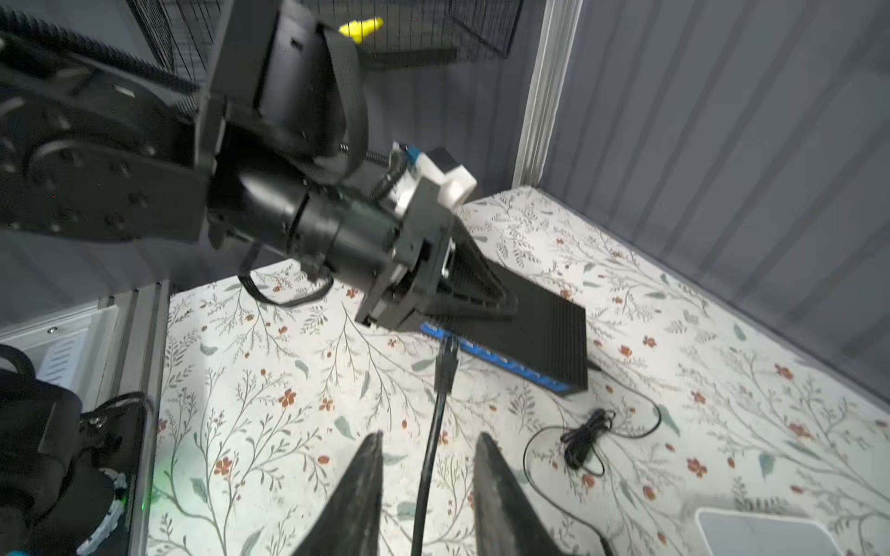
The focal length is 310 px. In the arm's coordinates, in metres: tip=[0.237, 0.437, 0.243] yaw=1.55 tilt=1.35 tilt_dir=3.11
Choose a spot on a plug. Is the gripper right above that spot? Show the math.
Plug: pixel (448, 350)
Going straight down, the gripper lands: below the picture
Error right in the picture ≈ 0.016 m
Error up in the picture ≈ 0.085 m
Picture right, in the arm's axes = (cos(yaw), sin(yaw)) = (cos(1.55), sin(1.55)) = (0.021, 1.000)
Picture up, in the arm's axes = (-sin(yaw), cos(yaw)) = (-1.000, 0.021)
Move = error right × picture right + error up × picture up = 0.016 × (0.021, 1.000) + 0.085 × (-1.000, 0.021) = (-0.085, 0.018) m
Target = tip + move = (0.237, 0.437) + (-0.085, 0.018) = (0.152, 0.455) m
Length of the move = √((-0.085)² + 0.018²) = 0.087 m
Lined up (within 0.02 m)? 0.087 ≥ 0.02, so no
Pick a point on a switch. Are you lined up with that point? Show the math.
Switch: pixel (543, 332)
Going straight down, the gripper lands: below the picture
Error right in the picture ≈ 0.089 m
Error up in the picture ≈ 0.110 m
Picture right, in the arm's axes = (cos(yaw), sin(yaw)) = (cos(1.55), sin(1.55)) = (0.021, 1.000)
Picture up, in the arm's axes = (-sin(yaw), cos(yaw)) = (-1.000, 0.021)
Move = error right × picture right + error up × picture up = 0.089 × (0.021, 1.000) + 0.110 × (-1.000, 0.021) = (-0.108, 0.091) m
Target = tip + move = (0.237, 0.437) + (-0.108, 0.091) = (0.129, 0.528) m
Length of the move = √((-0.108)² + 0.091²) = 0.141 m
Lined up (within 0.02 m)? 0.141 ≥ 0.02, so no
